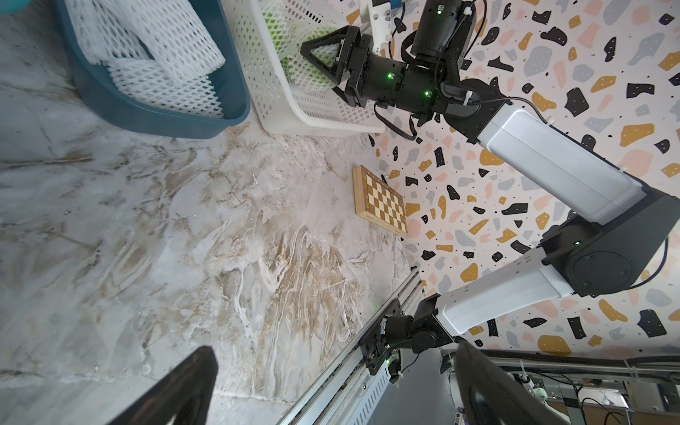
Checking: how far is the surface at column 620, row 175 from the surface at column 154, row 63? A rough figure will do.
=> In the real scene, the surface at column 620, row 175 and the surface at column 154, row 63 are separated by 53 cm, point to point.
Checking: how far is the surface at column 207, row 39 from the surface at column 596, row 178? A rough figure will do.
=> In the real scene, the surface at column 207, row 39 and the surface at column 596, row 178 are separated by 49 cm, point to point.
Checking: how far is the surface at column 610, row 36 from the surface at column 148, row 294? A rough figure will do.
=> In the real scene, the surface at column 610, row 36 and the surface at column 148, row 294 are separated by 93 cm, point to point.
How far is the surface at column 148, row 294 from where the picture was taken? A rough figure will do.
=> Looking through the camera, the surface at column 148, row 294 is about 23 cm away.
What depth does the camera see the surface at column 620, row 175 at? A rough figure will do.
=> From the viewpoint of this photo, the surface at column 620, row 175 is 27 cm away.
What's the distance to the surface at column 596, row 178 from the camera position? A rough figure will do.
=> From where the picture was taken, the surface at column 596, row 178 is about 27 cm away.
